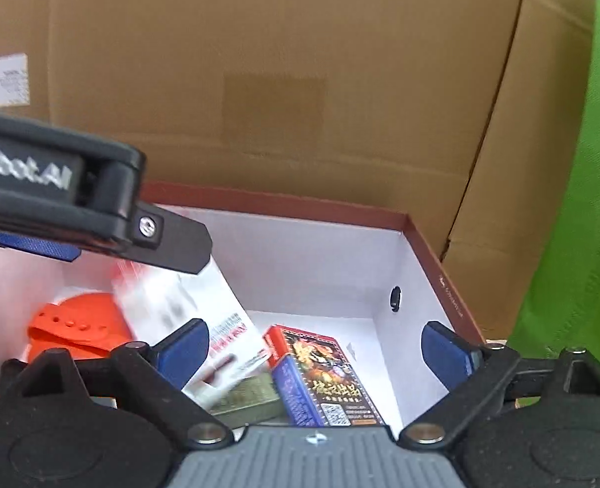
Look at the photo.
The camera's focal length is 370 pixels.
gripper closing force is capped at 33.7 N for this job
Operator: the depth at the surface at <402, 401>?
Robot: I'd say 0.231m.
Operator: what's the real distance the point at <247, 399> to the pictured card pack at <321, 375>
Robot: I'd say 0.049m.
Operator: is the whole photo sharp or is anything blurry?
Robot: it's mostly clear, but the white packet with red print looks blurred on its left side.
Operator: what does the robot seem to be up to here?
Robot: it looks like grippers are picking up or placing small items in an open box.
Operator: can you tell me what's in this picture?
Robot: a black gripper is in front of an open box with a white inside, holding a white packet, a colorful illustrated pack and an orange-red item, with cardboard behind it and something green on the right.
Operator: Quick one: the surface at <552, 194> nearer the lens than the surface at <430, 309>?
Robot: nope
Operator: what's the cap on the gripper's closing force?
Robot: it's capped at 33.7 N.
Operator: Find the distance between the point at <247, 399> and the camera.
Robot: It's roughly 0.205m from the lens.
